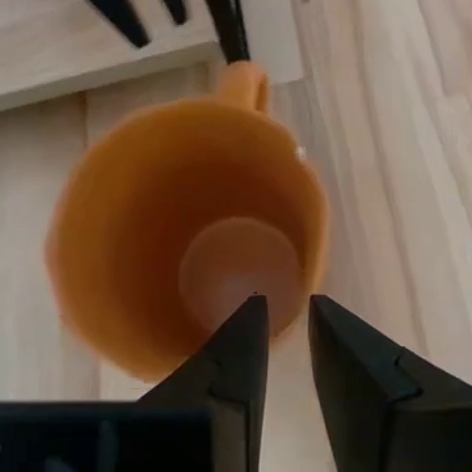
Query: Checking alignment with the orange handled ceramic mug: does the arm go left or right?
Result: Left
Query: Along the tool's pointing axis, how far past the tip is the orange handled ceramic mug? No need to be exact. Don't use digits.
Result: Four inches
